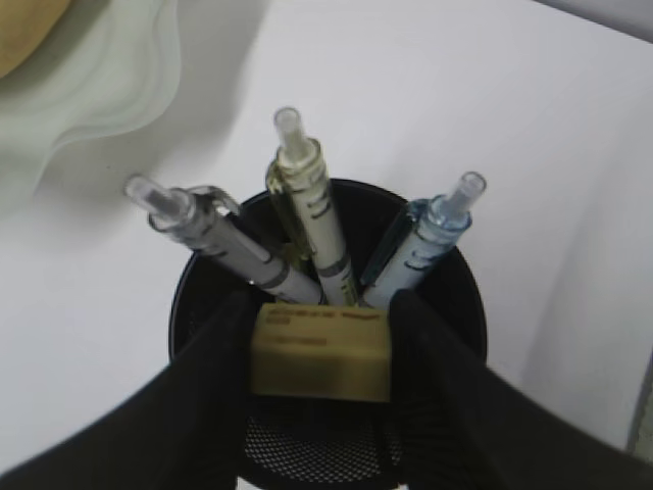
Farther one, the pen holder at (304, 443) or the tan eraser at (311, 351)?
The pen holder.

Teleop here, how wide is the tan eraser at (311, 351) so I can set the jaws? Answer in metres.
Approx. 0.020 metres.

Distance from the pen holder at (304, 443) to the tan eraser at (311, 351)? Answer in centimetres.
Approx. 5.3 centimetres.

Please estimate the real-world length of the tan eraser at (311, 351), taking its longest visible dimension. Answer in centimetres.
Approx. 2.9 centimetres.

